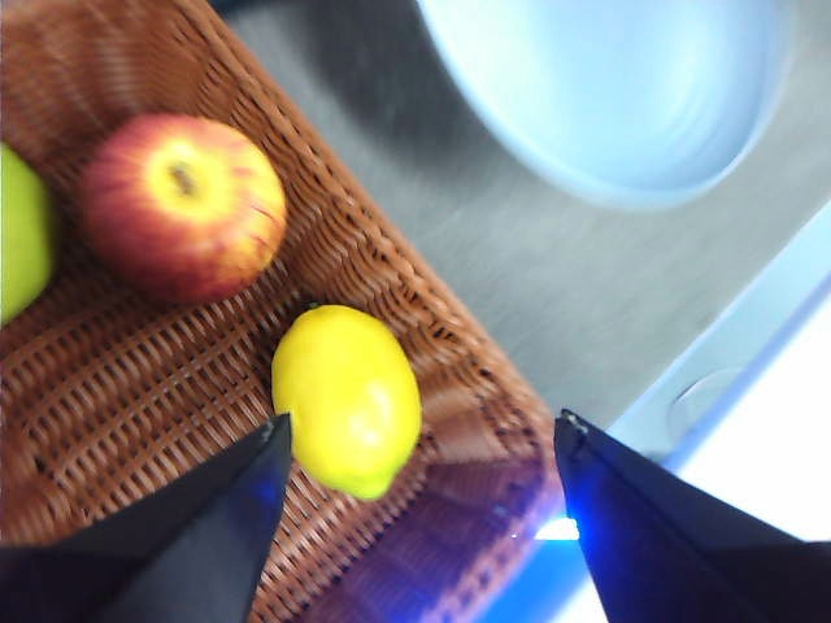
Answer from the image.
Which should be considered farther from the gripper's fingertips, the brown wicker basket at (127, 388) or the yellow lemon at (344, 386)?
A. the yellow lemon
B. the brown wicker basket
B
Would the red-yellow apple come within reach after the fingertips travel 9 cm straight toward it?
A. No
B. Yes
A
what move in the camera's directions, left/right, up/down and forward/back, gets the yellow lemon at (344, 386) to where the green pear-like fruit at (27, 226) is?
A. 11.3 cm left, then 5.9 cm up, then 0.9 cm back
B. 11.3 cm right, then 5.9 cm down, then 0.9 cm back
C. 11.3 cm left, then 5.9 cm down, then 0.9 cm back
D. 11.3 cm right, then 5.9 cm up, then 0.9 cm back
A
